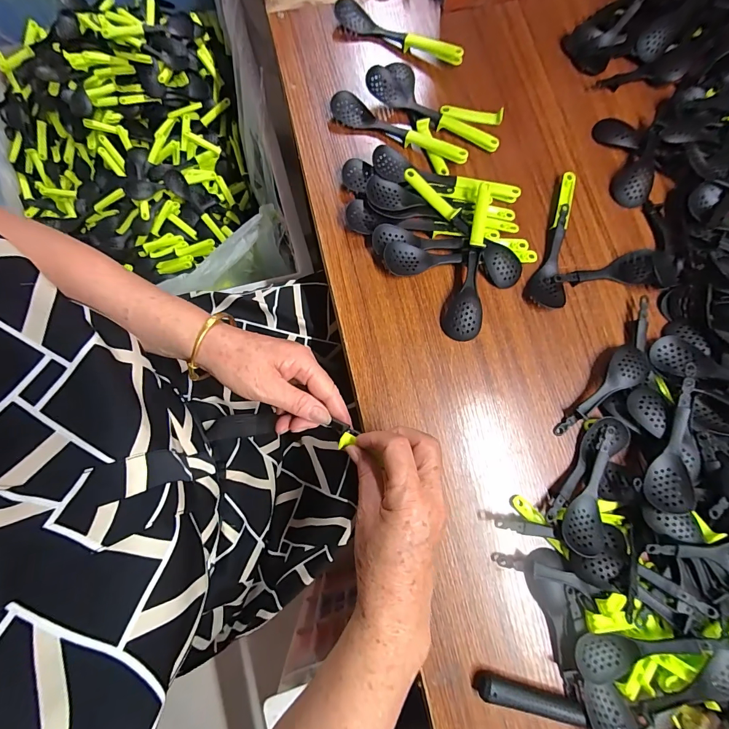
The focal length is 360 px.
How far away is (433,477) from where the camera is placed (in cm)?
28.3

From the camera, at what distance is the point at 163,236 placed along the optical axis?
75.8 cm

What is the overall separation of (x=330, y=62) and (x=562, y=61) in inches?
12.28

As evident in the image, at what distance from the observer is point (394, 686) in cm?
24.5

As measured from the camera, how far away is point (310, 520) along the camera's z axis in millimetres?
430

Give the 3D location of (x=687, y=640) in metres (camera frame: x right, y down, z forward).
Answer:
(0.283, 0.242, 0.320)

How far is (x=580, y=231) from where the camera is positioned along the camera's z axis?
43.9 cm

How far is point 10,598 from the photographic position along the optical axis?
0.490ft

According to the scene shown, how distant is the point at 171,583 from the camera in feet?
0.644

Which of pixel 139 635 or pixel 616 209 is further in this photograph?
pixel 616 209

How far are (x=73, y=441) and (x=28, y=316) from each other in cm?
6.7

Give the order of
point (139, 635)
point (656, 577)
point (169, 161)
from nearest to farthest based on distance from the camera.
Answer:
point (139, 635) → point (656, 577) → point (169, 161)

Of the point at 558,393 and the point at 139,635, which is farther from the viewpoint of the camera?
the point at 558,393

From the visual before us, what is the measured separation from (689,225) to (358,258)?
1.305ft

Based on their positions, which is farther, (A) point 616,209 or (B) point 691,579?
(A) point 616,209

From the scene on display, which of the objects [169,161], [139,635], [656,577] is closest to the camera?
[139,635]

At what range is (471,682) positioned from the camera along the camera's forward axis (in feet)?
1.120

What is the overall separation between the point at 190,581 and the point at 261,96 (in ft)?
2.643

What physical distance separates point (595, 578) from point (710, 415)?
21.0cm

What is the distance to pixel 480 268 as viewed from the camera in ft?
1.383

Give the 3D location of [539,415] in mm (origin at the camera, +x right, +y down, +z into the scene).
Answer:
(189, 56, 395)

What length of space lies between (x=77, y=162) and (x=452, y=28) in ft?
2.691

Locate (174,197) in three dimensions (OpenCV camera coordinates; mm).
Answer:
(-400, -351, 766)
